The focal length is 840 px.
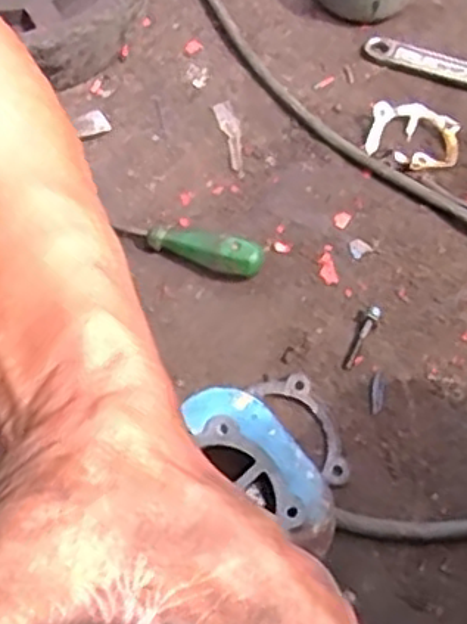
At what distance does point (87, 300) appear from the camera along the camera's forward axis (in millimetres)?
246

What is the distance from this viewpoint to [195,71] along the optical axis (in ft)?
2.461

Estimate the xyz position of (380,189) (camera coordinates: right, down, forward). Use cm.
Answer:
(12.2, -10.2, 69.1)

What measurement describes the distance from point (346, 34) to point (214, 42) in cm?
12.7

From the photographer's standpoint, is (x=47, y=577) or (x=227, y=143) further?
(x=227, y=143)

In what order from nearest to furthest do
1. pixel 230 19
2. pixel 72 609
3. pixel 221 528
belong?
pixel 72 609 < pixel 221 528 < pixel 230 19

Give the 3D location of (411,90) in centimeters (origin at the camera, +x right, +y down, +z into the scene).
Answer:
(16.2, -20.0, 74.2)

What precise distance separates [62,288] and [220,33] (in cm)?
58.1

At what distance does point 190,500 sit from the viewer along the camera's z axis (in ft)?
0.609

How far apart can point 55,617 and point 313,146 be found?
593 mm

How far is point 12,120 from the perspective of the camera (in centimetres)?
30.6

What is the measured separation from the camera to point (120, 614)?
0.166 m

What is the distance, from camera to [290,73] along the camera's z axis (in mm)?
750

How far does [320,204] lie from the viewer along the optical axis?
683 millimetres

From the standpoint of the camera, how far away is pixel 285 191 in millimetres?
690

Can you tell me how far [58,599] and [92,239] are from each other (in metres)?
0.134

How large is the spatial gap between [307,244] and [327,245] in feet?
0.053

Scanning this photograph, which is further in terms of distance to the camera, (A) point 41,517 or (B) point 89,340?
(B) point 89,340

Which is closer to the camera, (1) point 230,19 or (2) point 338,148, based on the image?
(2) point 338,148

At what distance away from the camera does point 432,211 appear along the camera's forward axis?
675mm

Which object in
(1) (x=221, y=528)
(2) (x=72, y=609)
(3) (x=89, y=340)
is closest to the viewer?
(2) (x=72, y=609)

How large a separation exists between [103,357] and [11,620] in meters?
0.090

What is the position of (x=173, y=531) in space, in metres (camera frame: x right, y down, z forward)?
(-0.012, 0.043, 0.180)
